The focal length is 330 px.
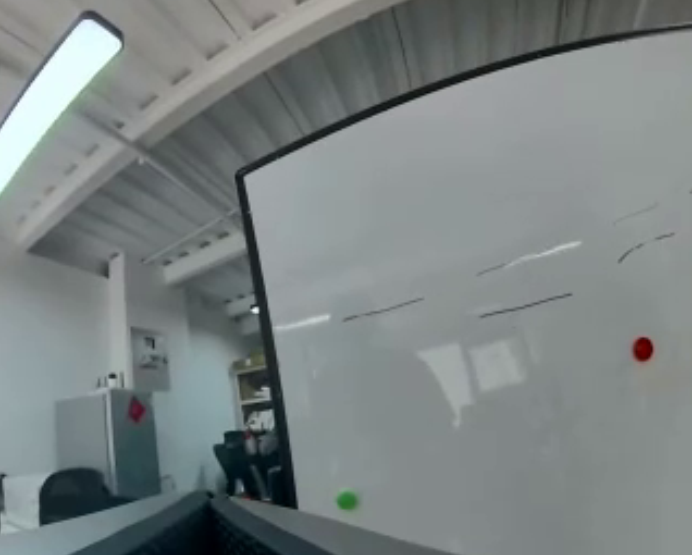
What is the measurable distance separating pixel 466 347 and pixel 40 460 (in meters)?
2.96

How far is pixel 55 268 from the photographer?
2363mm

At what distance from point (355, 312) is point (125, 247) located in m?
3.40

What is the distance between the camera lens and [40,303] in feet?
6.82

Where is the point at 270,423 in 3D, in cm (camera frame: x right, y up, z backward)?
(-52.1, -111.3, -233.8)

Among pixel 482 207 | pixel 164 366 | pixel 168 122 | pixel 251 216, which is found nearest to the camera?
pixel 482 207

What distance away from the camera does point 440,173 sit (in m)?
0.64

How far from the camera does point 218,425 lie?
366.5cm

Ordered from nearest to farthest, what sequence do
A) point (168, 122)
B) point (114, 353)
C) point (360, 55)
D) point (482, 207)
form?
point (482, 207), point (168, 122), point (360, 55), point (114, 353)

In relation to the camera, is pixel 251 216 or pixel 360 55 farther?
pixel 360 55

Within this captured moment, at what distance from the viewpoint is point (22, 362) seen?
172.5 centimetres

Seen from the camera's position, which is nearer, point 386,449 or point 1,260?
point 386,449

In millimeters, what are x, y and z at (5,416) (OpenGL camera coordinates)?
(-2442, -1007, -1413)

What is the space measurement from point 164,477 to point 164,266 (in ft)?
8.23

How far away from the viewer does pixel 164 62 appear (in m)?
1.63

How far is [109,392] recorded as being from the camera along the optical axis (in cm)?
183.5

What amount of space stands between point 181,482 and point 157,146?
321.0 cm

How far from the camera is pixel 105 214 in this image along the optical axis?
2498 millimetres

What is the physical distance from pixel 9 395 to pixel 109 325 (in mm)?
1330

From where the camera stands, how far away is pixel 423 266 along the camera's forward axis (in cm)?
58.5

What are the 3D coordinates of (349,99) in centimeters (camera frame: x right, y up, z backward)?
(8.8, 131.6, -245.3)

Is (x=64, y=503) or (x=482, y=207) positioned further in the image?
(x=64, y=503)

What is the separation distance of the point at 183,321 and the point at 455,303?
3830 mm
